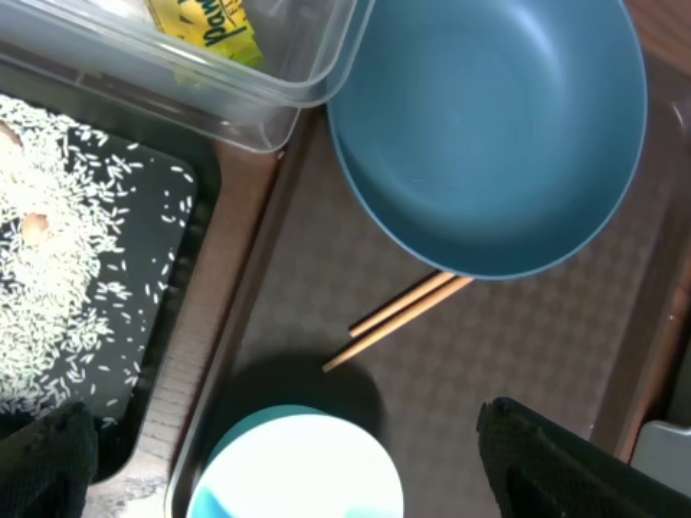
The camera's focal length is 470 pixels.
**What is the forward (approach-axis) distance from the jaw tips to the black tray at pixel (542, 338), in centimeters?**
20.3 cm.

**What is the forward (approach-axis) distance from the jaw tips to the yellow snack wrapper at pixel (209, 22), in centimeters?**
19.7 cm.

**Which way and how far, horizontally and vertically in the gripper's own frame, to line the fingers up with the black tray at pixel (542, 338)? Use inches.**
Right by 7.2 in, down by 4.9 in.

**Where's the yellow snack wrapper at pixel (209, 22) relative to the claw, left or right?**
Left.

